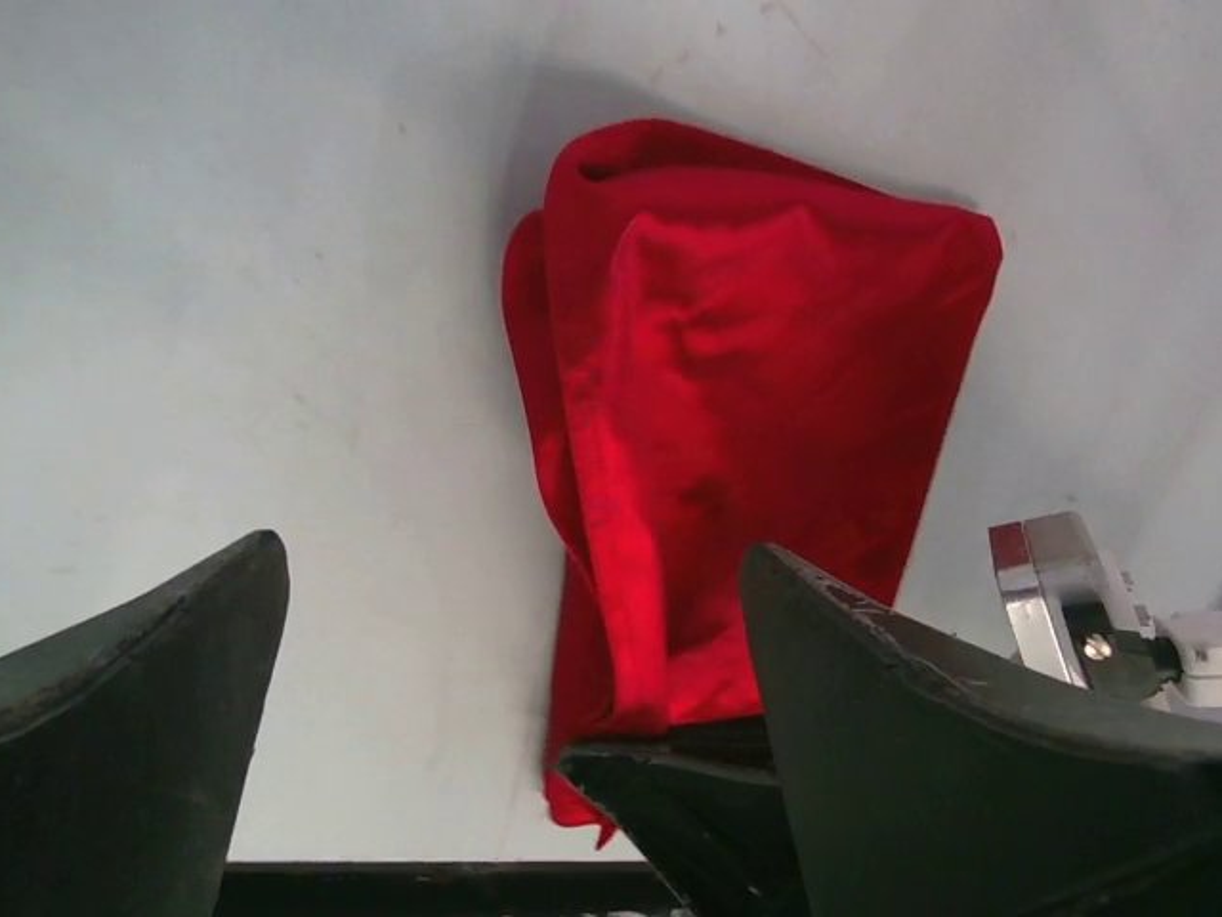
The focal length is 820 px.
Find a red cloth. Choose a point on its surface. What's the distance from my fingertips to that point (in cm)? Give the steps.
Where the fingertips would meet: pixel (509, 560), depth ≈ 14.9 cm
Red cloth: pixel (747, 297), depth ≈ 26.7 cm
Ahead = object depth − fingertip depth = 26.7 − 14.9 = 11.8 cm
Right of the fingertips ≈ 7.6 cm
Down from the fingertips ≈ -7.2 cm
Straight-line distance = √(ahead² + right² + down²) = √(11.8² + 7.6² + (-7.2)²) = 15.8 cm
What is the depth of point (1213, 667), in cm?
17.5
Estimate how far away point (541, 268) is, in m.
0.221
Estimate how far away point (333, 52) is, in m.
0.187
